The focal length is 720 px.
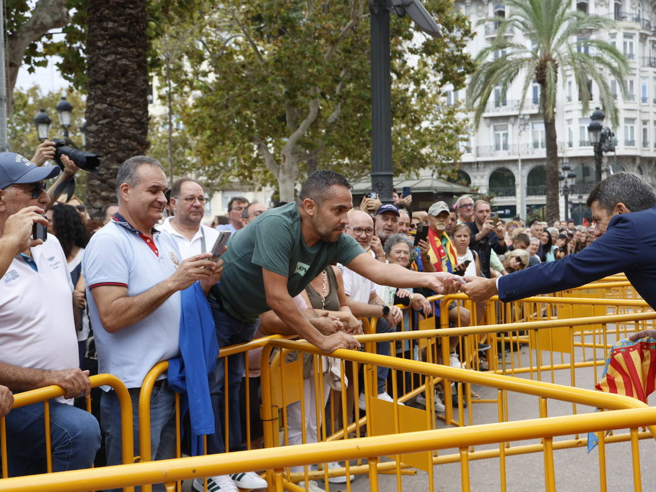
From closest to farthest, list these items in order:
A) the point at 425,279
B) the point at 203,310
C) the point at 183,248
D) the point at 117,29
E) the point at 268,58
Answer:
1. the point at 203,310
2. the point at 425,279
3. the point at 183,248
4. the point at 117,29
5. the point at 268,58

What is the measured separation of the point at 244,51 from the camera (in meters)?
21.6

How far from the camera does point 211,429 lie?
375 centimetres

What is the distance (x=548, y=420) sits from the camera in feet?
7.45

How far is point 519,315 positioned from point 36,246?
623cm

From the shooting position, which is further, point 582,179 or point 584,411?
point 582,179

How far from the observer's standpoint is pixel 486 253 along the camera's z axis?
957 cm

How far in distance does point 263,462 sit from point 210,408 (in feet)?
5.96

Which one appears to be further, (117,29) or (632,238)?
(117,29)

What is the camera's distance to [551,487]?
7.94ft

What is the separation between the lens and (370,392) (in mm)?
4305

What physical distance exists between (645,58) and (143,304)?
64.4 m

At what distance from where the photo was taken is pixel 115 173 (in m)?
9.10

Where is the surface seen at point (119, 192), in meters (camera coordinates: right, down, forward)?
(-1.17, -0.30, 4.04)

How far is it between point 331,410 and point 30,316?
2.14 metres

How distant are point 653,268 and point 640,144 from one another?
192 feet

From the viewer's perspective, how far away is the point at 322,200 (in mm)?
4072

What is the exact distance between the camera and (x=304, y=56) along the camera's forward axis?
1934cm

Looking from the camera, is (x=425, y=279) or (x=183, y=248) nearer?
(x=425, y=279)

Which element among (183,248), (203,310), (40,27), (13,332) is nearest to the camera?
(13,332)

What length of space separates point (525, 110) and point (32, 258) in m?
58.8

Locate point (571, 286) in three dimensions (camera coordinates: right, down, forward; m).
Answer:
(1.40, 0.23, 4.12)

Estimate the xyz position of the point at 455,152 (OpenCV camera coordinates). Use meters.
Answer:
(6.28, -4.63, 35.43)
